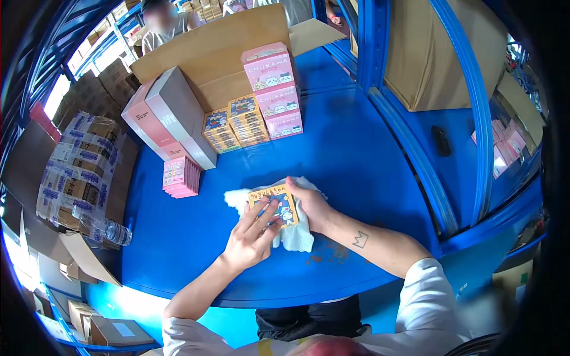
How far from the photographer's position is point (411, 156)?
391 millimetres

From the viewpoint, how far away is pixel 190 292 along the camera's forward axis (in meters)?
0.272

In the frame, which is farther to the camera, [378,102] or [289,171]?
[378,102]

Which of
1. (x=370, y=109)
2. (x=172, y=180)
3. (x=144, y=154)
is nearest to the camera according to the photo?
(x=172, y=180)

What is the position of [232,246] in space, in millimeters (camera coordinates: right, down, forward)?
(-77, 141, 299)

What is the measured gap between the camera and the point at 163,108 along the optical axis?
0.990 feet

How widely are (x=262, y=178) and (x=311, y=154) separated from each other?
13.5 cm

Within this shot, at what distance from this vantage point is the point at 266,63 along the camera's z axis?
0.313 meters

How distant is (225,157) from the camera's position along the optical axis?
0.515 metres

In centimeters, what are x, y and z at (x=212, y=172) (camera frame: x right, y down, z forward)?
(-17.9, 1.5, 49.5)

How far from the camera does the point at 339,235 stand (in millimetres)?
305

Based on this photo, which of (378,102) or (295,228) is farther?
(378,102)

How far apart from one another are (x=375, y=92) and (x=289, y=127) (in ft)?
1.220

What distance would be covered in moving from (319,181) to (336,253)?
164 mm

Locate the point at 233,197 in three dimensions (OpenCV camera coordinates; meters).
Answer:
(-0.088, 0.062, 0.366)

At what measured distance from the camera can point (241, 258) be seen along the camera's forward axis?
0.947 ft

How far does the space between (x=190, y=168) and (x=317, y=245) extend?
0.363 m

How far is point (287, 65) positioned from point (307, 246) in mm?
363

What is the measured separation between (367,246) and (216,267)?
28.2 centimetres

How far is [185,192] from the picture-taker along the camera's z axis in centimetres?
42.2

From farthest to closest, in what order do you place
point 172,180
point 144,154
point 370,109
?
1. point 144,154
2. point 370,109
3. point 172,180

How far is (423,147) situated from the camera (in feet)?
1.279

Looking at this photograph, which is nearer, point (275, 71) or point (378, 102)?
point (275, 71)
